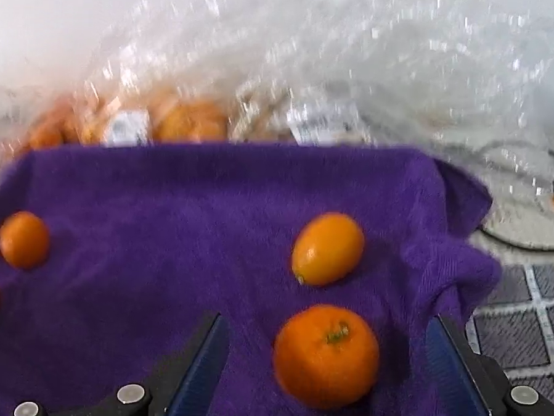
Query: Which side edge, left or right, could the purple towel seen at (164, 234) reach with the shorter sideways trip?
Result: Left
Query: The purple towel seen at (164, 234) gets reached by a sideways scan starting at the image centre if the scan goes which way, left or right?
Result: Left
